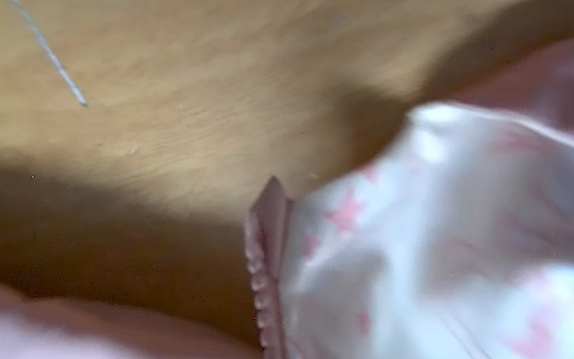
[INFO] lens-to-point at column 92, row 281 distance: 17 centimeters.
[INFO] distance the point at column 111, row 355 to the point at column 506, row 51: 13 centimeters.
[INFO] the point at column 404, row 88 z-depth: 13 centimeters.
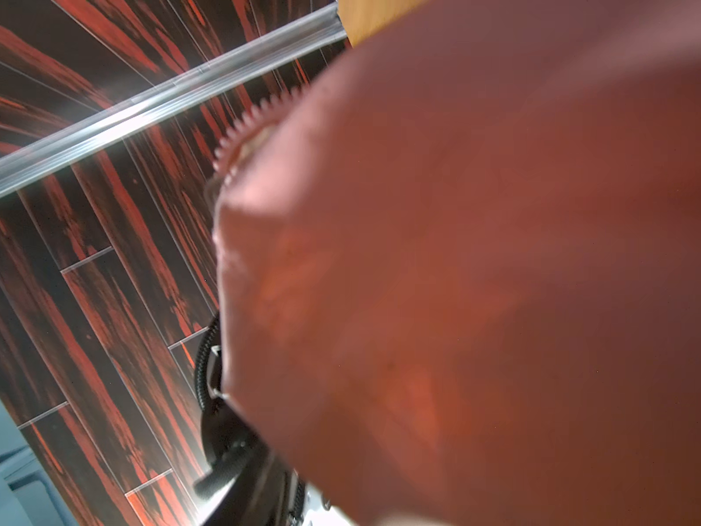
[INFO] lens-to-point at column 239, row 65 distance: 60 centimeters.
[INFO] distance the point at column 156, row 70 to the point at column 66, row 217: 34 centimeters.
[INFO] the point at column 66, row 217 z-depth: 61 centimeters.
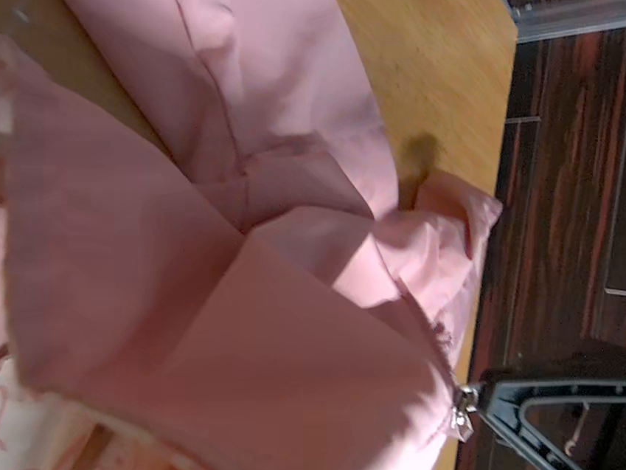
[INFO] lens-to-point at column 474, row 48 distance: 64 centimeters.
[INFO] distance the point at column 389, row 231 to the point at column 580, row 113: 47 centimeters.
[INFO] the point at column 155, row 138 z-depth: 27 centimeters.
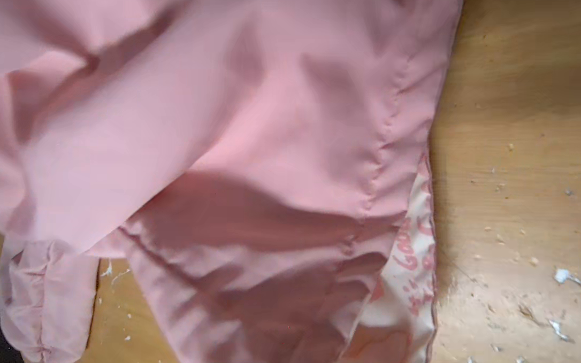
[INFO] lens-to-point at column 450, row 306 distance: 17 centimeters.
[INFO] distance the point at column 450, row 306 to the point at column 449, row 211: 5 centimeters.
[INFO] the point at column 417, row 229 z-depth: 16 centimeters.
